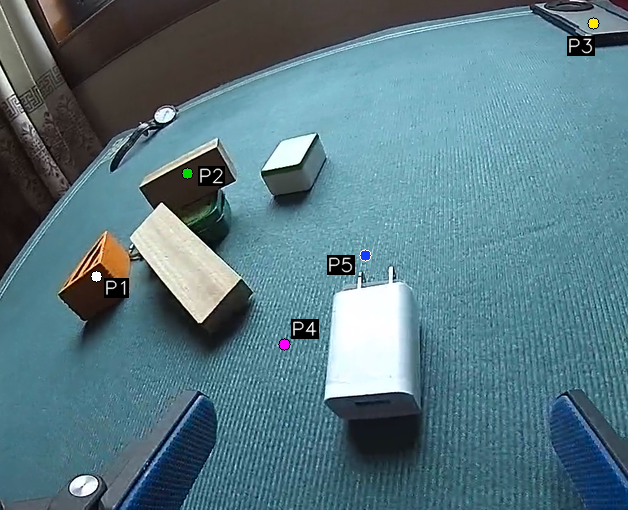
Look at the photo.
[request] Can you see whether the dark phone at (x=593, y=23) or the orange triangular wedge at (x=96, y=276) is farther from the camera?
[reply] The dark phone
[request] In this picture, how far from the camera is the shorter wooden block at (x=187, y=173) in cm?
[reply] 26.4 centimeters
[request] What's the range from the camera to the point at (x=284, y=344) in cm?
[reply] 18.4 centimeters
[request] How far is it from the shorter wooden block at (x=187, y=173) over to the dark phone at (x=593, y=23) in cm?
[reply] 38.7 centimeters
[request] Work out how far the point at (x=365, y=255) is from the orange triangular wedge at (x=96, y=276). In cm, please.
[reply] 17.5 centimeters
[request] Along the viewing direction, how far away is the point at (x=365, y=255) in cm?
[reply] 20.4 centimeters
